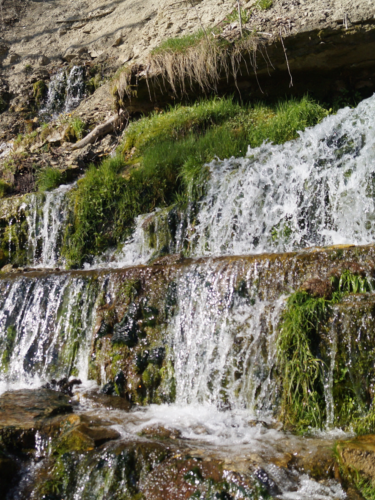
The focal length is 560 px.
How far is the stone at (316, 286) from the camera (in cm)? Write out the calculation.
Endpoints: (300, 285), (332, 292)
Actual span ≈ 26.9 cm
Apparent span = √((332 - 300)² + (292 - 285)²) = 33 px
Depth = focal length × actual span / apparent span = 560 × 26.9 / 33 = 456.5 cm
